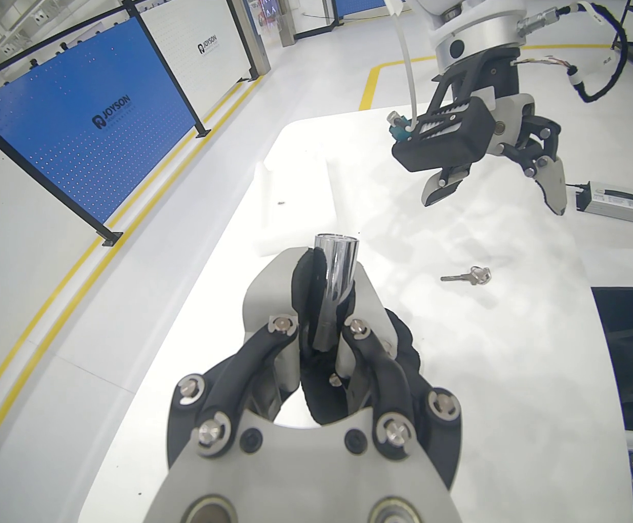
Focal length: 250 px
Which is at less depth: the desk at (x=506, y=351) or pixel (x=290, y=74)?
the desk at (x=506, y=351)

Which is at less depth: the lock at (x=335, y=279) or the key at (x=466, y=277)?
the lock

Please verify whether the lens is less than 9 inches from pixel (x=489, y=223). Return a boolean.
false

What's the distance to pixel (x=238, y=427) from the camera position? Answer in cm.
6.1 centimeters

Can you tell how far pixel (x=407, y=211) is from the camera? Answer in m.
0.439 meters

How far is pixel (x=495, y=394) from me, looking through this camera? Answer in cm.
25.6 centimeters

